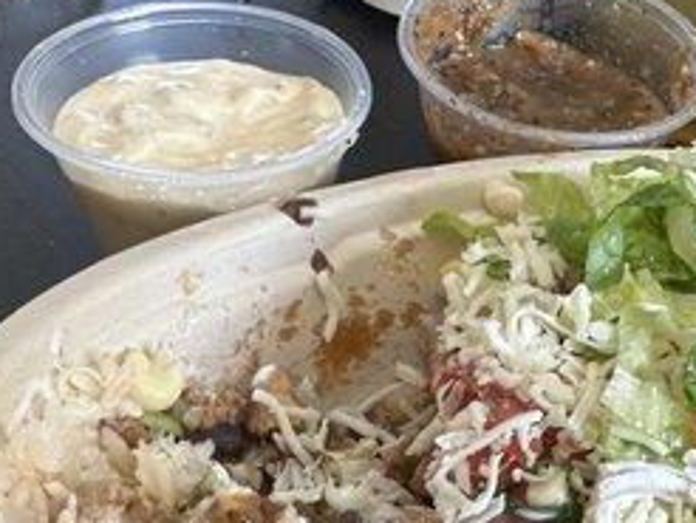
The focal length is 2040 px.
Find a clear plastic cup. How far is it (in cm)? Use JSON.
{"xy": [174, 40], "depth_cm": 53.8}
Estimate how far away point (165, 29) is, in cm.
53.5
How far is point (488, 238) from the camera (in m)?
0.457
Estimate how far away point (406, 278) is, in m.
0.463
